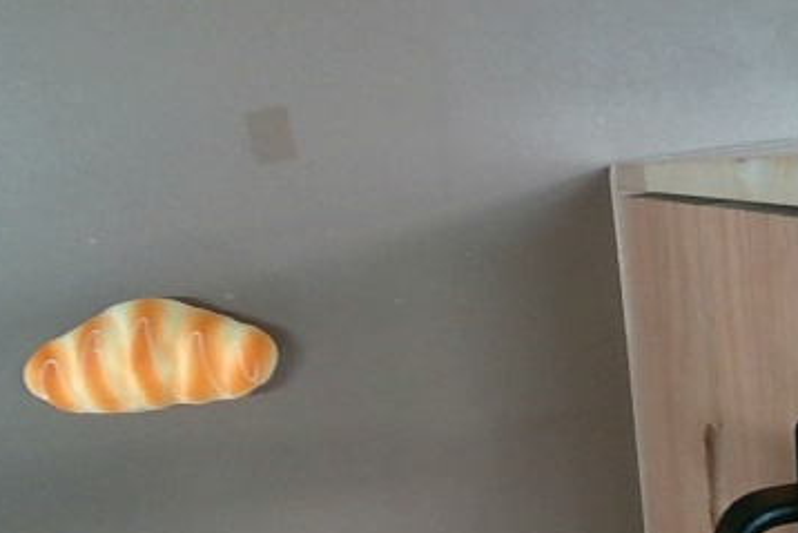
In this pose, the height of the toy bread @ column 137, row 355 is 0.04 metres.
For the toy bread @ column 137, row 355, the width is 0.06 metres.
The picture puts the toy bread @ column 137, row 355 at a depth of 0.46 metres.
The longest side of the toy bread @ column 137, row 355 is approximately 0.13 metres.
